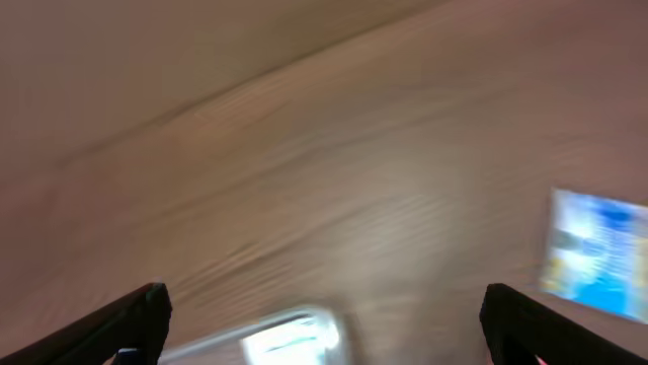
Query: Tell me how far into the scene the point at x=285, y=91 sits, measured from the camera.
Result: The image puts the point at x=285, y=91 at a depth of 20.2 inches.
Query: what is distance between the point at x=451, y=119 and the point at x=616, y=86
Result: Between the point at x=451, y=119 and the point at x=616, y=86, the distance is 7.6 inches.
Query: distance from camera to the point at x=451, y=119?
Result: From the viewpoint of this photo, the point at x=451, y=119 is 17.2 inches away.
